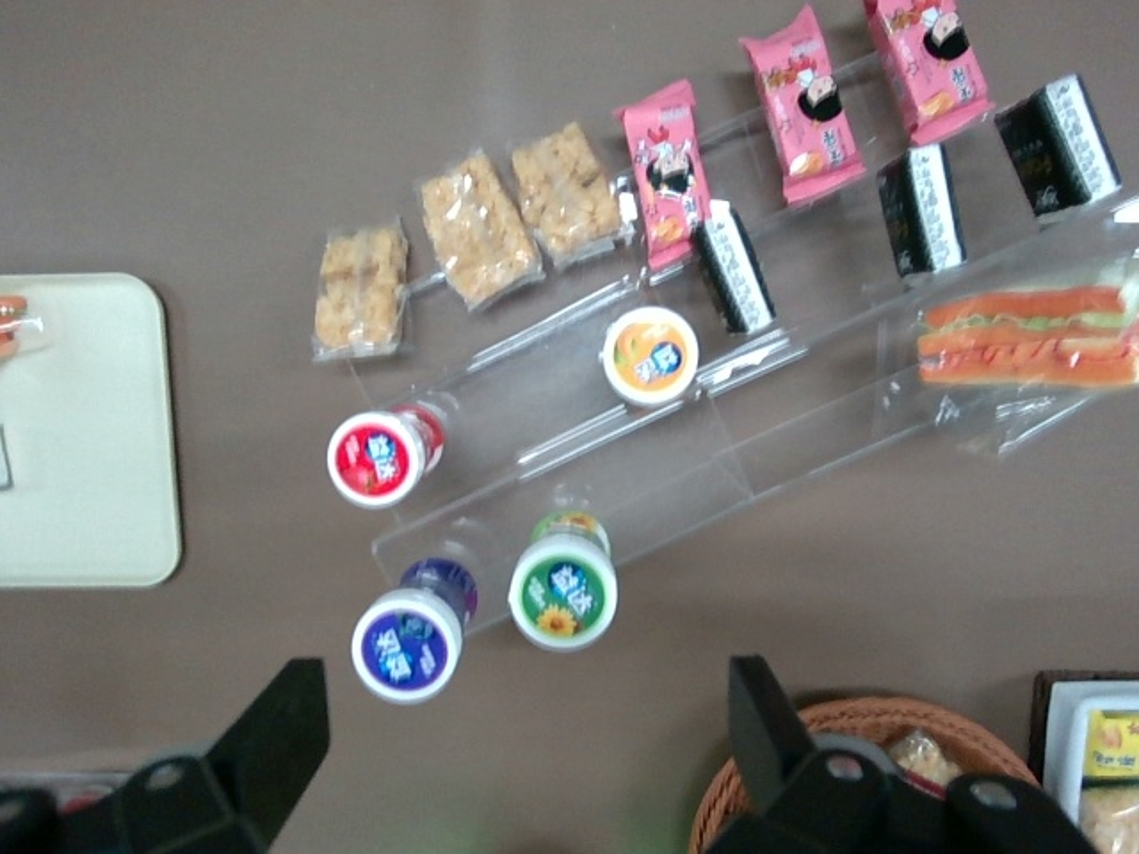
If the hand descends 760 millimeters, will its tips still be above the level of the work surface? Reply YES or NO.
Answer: NO
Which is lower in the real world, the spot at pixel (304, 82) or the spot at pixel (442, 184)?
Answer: It's the spot at pixel (304, 82).
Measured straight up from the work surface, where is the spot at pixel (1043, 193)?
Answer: Its height is 112 millimeters.
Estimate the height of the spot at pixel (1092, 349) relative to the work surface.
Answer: Its height is 240 millimeters.
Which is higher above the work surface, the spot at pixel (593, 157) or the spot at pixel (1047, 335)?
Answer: It's the spot at pixel (1047, 335).
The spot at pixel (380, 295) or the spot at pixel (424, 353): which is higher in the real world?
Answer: The spot at pixel (380, 295) is higher.
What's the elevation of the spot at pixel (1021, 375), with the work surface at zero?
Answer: Its height is 208 millimeters.
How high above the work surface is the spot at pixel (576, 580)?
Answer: Its height is 231 millimeters.
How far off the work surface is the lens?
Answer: The camera is at 567 millimeters.
